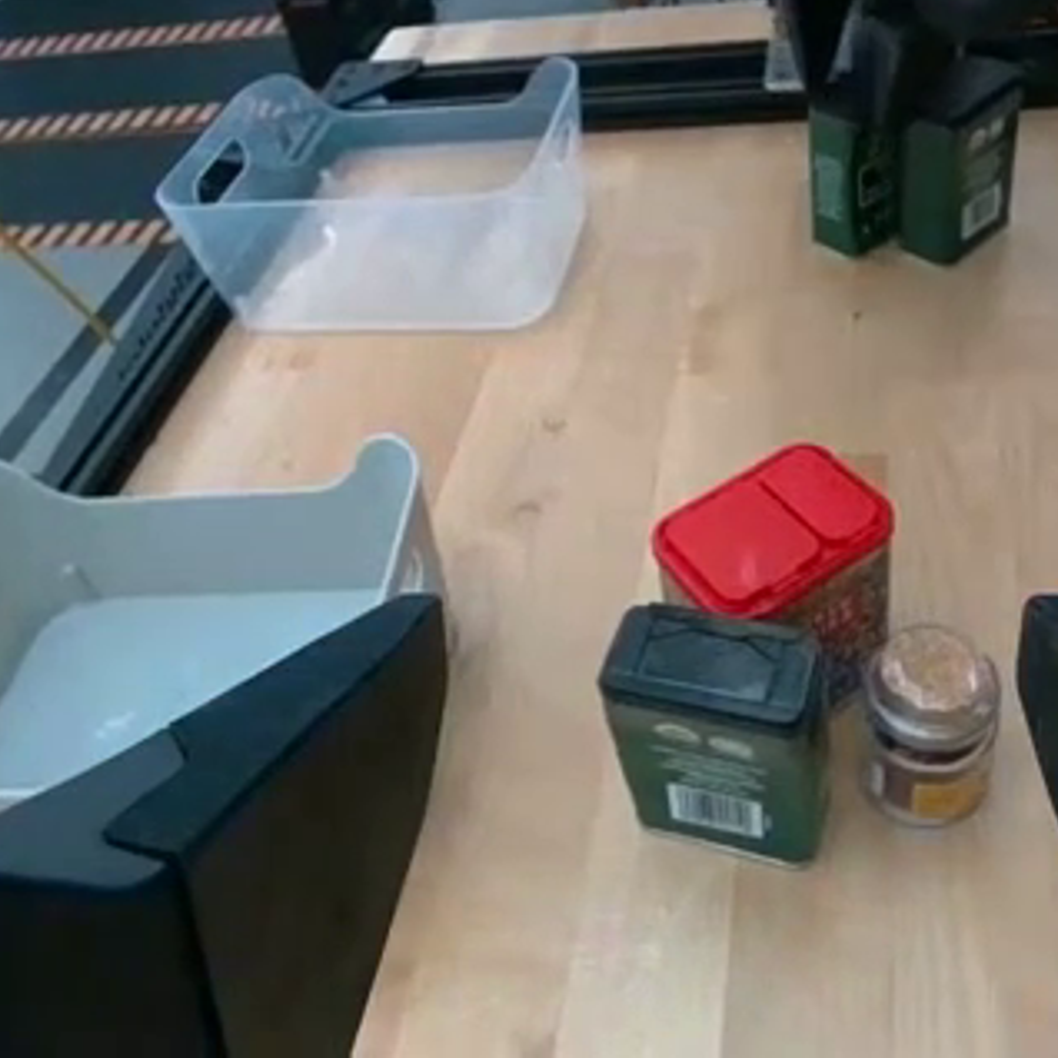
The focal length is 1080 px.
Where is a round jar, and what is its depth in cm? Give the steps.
Location: (929, 673)
Edges: (870, 725), (996, 725)
Span in the image = 996 − 870 = 126 px
Physical span ≈ 3.5 cm
Depth = focal length × physical span ÷ span in the image = 1080 × 3.5 ÷ 126 = 30.0 cm
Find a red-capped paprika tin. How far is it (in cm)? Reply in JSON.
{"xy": [773, 547], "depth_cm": 31.5}
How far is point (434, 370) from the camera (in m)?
0.528
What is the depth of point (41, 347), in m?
2.131
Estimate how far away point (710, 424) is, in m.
0.473
